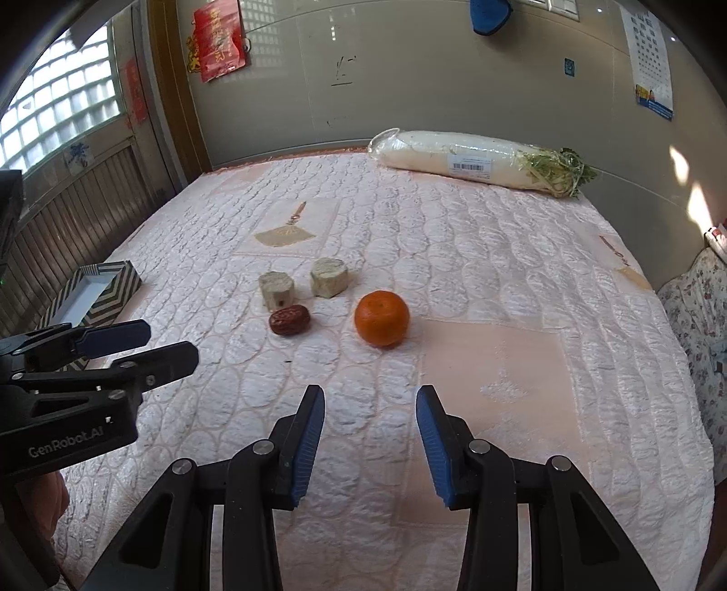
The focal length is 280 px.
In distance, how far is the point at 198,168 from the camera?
2.154 ft

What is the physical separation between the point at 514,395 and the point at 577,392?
4.7 centimetres

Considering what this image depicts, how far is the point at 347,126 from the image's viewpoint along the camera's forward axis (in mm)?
577

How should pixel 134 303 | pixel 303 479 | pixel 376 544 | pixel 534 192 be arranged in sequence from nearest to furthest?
pixel 303 479, pixel 376 544, pixel 134 303, pixel 534 192

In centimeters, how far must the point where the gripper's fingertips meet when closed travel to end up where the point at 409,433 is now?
3.2

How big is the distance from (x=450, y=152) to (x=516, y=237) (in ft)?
0.533

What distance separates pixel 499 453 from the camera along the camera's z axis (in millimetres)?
70

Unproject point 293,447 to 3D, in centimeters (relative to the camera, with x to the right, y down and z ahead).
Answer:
(-2.2, 3.7, 7.7)

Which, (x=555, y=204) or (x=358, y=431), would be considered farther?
(x=555, y=204)

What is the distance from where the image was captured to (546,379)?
14.4 centimetres

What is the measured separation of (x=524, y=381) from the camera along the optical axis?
0.481ft

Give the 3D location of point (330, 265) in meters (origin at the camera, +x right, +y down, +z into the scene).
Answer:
(-0.027, -0.045, 0.214)

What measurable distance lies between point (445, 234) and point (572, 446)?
0.214 m

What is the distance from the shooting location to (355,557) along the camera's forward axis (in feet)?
0.317

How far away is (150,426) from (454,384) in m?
0.208

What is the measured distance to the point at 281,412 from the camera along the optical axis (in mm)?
153

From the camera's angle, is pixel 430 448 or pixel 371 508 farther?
pixel 371 508

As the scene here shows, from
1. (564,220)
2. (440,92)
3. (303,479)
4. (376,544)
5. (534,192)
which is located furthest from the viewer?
(440,92)

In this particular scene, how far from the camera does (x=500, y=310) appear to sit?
0.186 meters

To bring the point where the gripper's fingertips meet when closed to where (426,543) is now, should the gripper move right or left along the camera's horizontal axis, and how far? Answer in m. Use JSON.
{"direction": "right", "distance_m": 0.028}

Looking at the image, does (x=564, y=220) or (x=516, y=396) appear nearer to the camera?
(x=516, y=396)

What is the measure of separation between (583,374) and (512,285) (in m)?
0.091

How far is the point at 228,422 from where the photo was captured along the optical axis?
150 mm

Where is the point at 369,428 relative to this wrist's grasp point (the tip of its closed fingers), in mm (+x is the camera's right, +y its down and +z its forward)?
(1, 19, 13)

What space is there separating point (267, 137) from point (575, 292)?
0.796m

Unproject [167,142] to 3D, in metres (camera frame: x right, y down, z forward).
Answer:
(-0.567, -0.519, 0.529)

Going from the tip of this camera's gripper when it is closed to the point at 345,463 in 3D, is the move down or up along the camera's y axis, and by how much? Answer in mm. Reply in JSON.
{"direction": "down", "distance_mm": 35}
